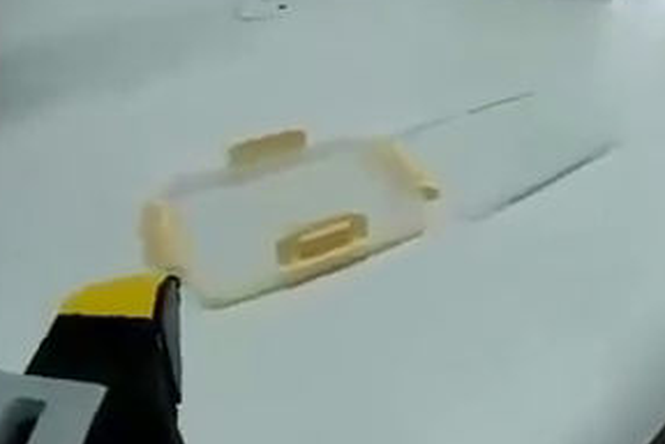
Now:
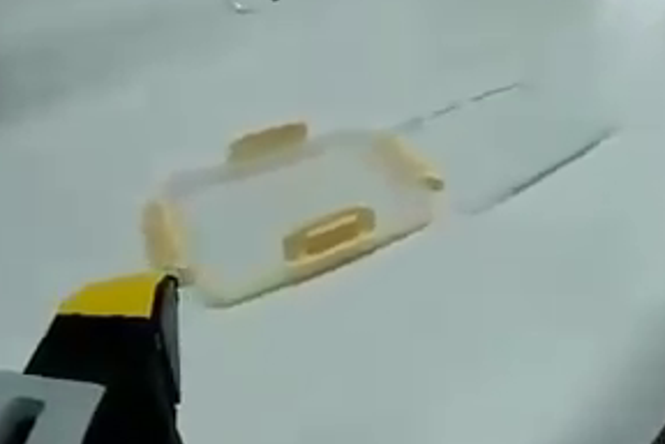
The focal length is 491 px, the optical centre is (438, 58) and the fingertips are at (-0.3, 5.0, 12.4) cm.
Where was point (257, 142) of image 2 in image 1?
[256, 147]
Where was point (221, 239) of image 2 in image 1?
[217, 242]
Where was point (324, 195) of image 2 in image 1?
[320, 201]
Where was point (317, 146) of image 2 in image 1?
[316, 153]
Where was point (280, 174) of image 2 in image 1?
[278, 179]
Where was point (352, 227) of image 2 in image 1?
[345, 233]
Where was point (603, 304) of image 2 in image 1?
[600, 315]
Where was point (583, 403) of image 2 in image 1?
[575, 413]
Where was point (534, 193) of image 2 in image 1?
[532, 203]
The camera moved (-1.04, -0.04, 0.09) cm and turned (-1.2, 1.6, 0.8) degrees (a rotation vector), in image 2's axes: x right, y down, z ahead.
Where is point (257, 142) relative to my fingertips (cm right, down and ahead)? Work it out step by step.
In image 1: (256, 147)
Lens distortion: small
With the camera's turn undone = (256, 147) rotated by (1.2, -1.6, -0.8) degrees = (242, 140)
Shift in x = 242 - 257 = -15 px
Pixels from centre = 242 - 438 = -196 px
Depth = (focal length * move right - pixels from centre * move ahead) / shift = (491 * (-1.04) - (-196) * 0.09) / (-15) = (-510.64 - (-17.64)) / (-15) = -493 / (-15) = 32.9 cm
Right of the camera ~ -12.9 cm
Down from the camera ~ 5.9 cm
From the fingertips = (right, down, depth) - fingertips = (-12.9, 5.9, 32.9) - (-0.3, 5.0, 12.4) = (-12.6, 0.9, 20.5) cm
Between the fingers? no
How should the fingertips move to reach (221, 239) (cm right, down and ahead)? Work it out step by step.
In image 1: (217, 242)
Lens distortion: too large to triangulate
Depth by eye ~ 27.7 cm
Right of the camera ~ -13.9 cm
Down from the camera ~ 11.5 cm
From the fingertips = (right, down, depth) - fingertips = (-13.9, 11.5, 27.7) - (-0.3, 5.0, 12.4) = (-13.6, 6.5, 15.3) cm
Between the fingers? no
